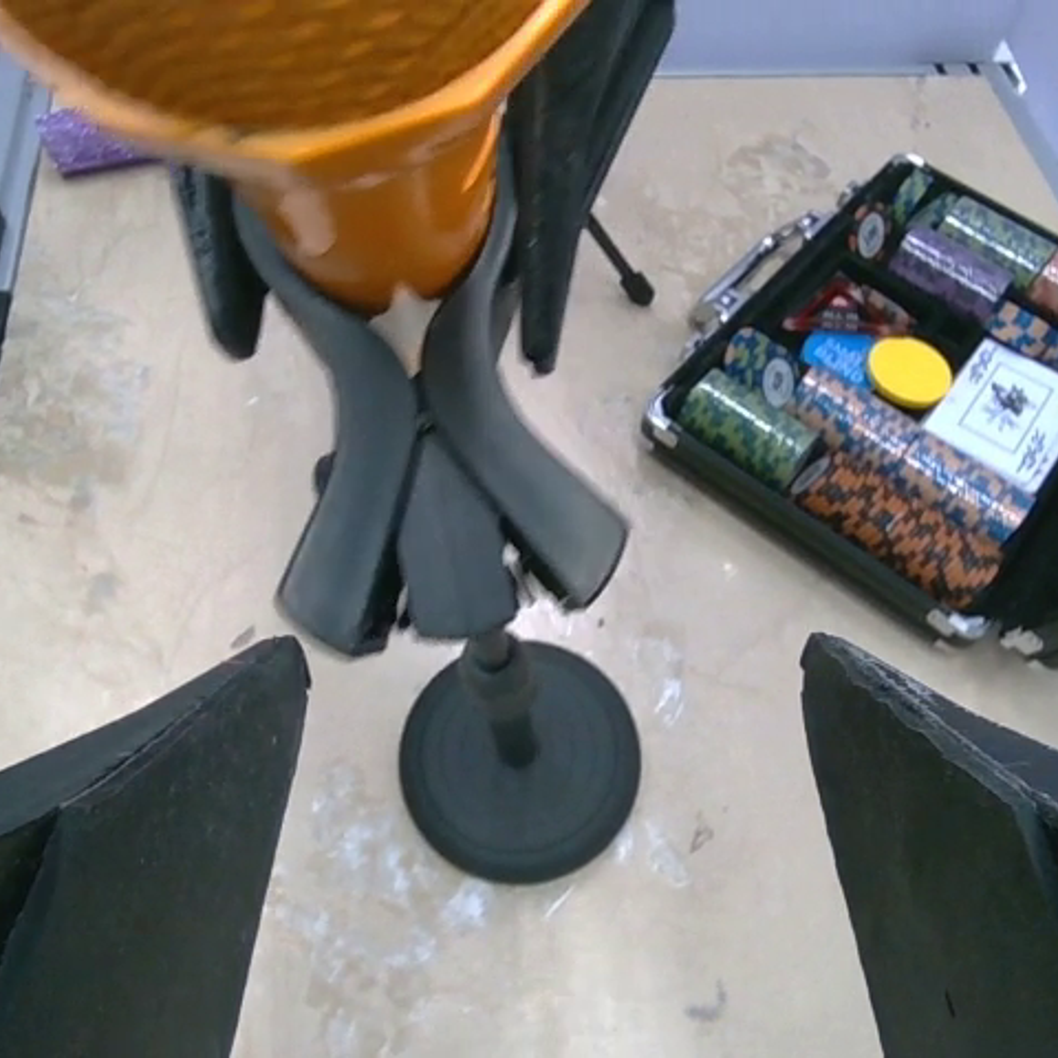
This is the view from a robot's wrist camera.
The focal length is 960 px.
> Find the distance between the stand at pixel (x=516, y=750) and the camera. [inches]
17
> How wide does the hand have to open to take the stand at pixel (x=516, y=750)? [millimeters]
113
